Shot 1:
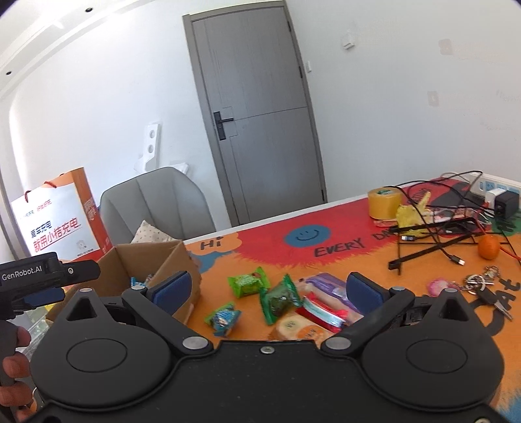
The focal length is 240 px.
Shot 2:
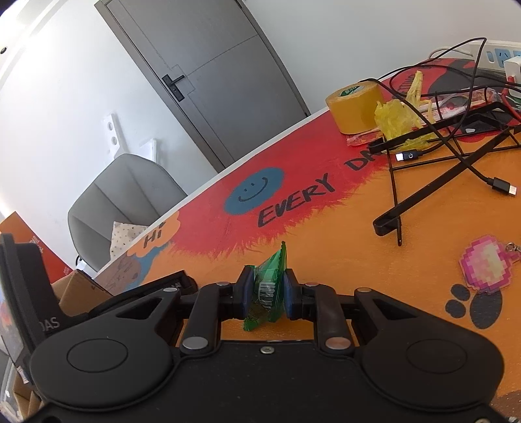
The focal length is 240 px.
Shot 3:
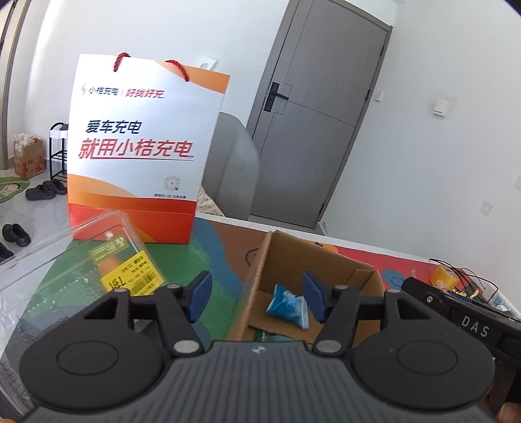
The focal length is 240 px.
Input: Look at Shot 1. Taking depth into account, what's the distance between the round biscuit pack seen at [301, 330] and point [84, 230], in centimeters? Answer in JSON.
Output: {"value_cm": 48.4}
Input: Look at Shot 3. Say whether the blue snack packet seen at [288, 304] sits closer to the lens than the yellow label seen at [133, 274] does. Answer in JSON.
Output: {"value": false}
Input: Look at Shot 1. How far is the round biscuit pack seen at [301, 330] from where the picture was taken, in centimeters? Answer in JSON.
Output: {"value_cm": 24.4}
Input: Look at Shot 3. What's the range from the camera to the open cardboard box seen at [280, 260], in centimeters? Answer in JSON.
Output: {"value_cm": 30.9}
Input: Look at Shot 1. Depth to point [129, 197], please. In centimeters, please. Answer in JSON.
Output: {"value_cm": 91.1}
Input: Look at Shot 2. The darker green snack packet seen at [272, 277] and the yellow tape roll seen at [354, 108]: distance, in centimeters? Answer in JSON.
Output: {"value_cm": 24.8}
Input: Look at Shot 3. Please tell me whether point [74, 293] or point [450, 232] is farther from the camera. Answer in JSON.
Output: {"value": "point [450, 232]"}
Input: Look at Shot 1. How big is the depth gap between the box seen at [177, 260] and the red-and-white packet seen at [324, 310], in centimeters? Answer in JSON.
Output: {"value_cm": 5.2}
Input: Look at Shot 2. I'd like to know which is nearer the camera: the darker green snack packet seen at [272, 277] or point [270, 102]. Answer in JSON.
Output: {"value": "darker green snack packet seen at [272, 277]"}
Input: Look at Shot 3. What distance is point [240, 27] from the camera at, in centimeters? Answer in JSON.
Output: {"value_cm": 135.2}
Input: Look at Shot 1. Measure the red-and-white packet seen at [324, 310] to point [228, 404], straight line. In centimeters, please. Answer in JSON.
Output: {"value_cm": 25.2}
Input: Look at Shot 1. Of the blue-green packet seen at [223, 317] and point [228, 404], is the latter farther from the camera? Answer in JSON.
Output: {"value": false}
